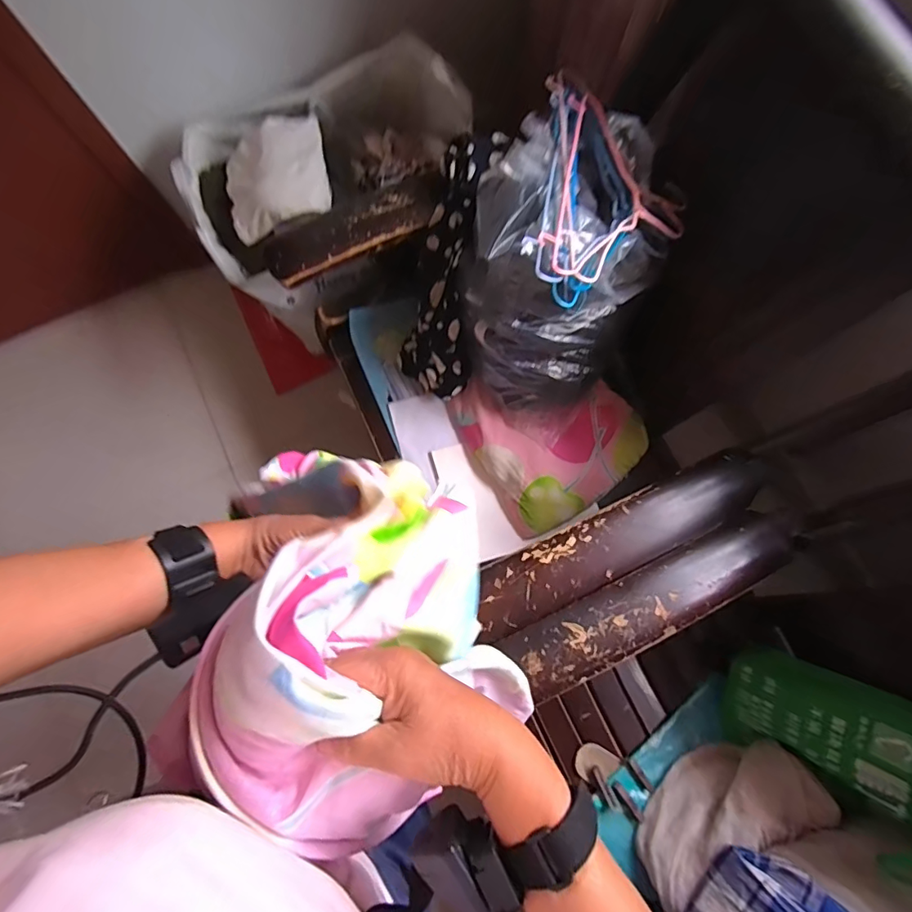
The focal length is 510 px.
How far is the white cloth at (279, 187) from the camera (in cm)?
91.3
